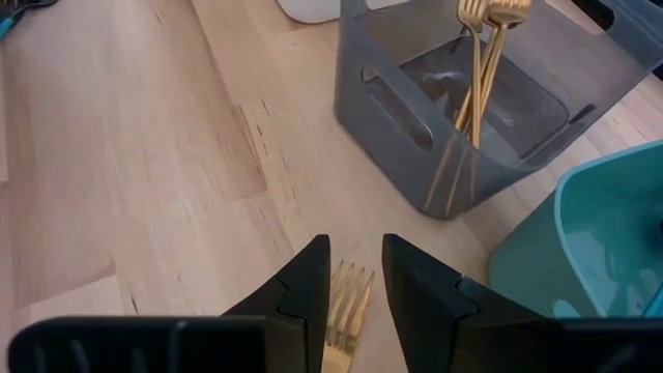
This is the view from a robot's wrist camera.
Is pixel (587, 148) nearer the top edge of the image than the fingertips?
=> yes
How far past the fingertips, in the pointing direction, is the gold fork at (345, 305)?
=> about 5.7 cm
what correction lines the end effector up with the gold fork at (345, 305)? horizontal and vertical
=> left by 0.2 cm, down by 7.1 cm
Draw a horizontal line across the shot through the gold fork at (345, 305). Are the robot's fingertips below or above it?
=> above
